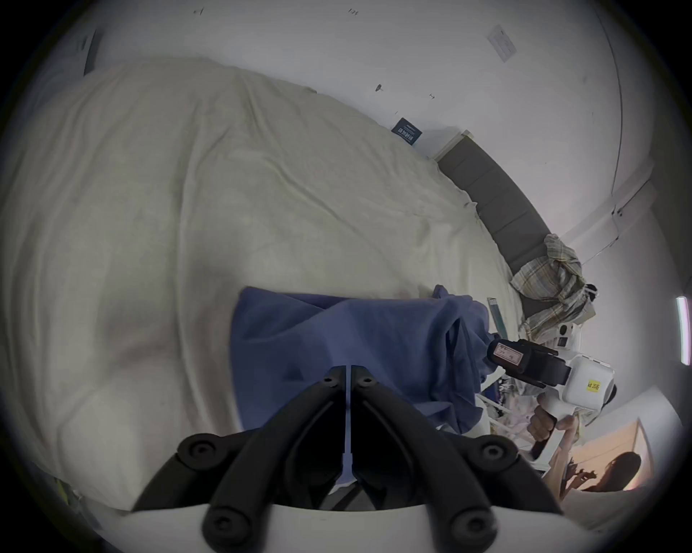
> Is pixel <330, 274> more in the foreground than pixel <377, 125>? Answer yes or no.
Yes
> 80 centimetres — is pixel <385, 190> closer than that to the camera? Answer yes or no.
Yes
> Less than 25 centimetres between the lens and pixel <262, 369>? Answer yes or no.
Yes
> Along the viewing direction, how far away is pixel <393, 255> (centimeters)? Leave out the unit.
31.0
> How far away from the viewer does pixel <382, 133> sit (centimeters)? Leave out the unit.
73.0
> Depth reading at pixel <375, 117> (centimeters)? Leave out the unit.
88.0
